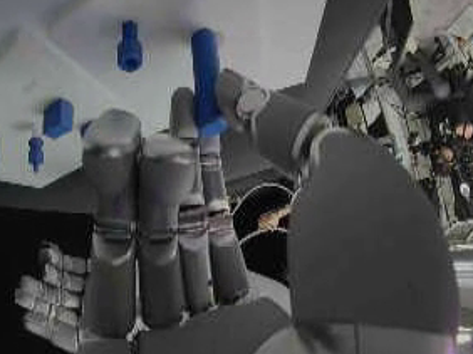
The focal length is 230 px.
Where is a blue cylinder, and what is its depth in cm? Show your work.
Position in the image: (129, 49)
Opposite edges: (129, 20), (129, 71)
Apparent size = 71 − 20 = 51 px
Actual size ≈ 2.2 cm
Depth = focal length × actual size ÷ apparent size = 230 × 2.2 ÷ 51 = 9.9 cm
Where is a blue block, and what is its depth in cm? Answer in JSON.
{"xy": [57, 119], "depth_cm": 11.6}
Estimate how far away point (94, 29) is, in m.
0.091
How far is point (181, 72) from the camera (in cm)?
15.3
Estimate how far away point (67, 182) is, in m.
0.262
